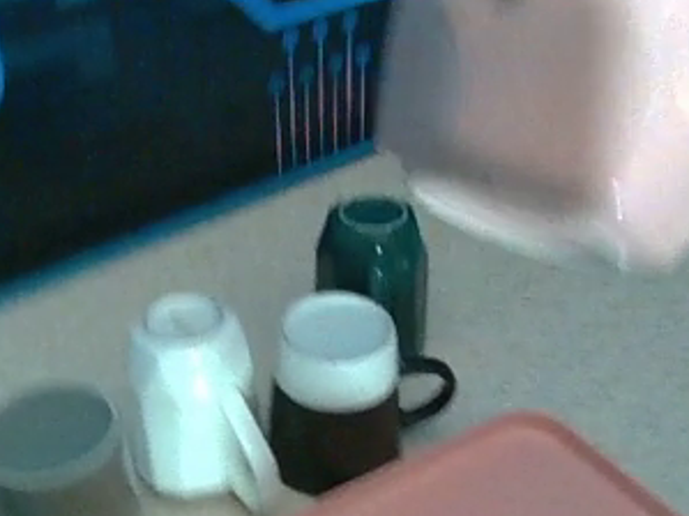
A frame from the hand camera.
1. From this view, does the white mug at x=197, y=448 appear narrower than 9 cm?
yes
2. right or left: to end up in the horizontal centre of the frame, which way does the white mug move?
right
